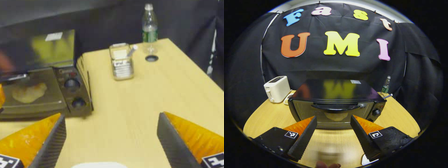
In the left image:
**What's the spatial distance between the counter at <142, 111> and point <180, 50>?**
39.2 centimetres.

**Which one is farther, camera-wise: the counter at <142, 111> or point <66, 17>?**
Point <66, 17>.

**Which object lies further away from the lens, point <180, 50> or point <166, 99>?**
Point <180, 50>.

**From where this photo was taken, how far away is point <124, 28>?**
88.4 centimetres.

**Depth estimate for point <62, 2>, please.**
75.6 centimetres.

